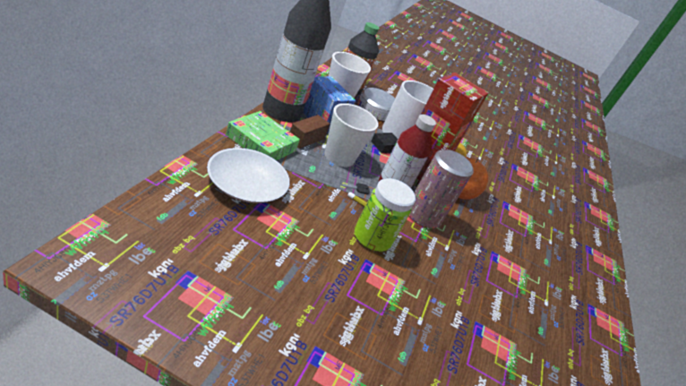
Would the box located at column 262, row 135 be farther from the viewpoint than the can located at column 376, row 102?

no

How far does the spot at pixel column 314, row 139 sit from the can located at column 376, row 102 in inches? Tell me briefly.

About 8.4 inches.

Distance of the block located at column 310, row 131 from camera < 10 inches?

no

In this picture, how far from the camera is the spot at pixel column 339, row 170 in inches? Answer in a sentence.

I'd say 35.2 inches.

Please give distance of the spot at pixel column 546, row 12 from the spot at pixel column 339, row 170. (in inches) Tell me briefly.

60.8 inches or so.

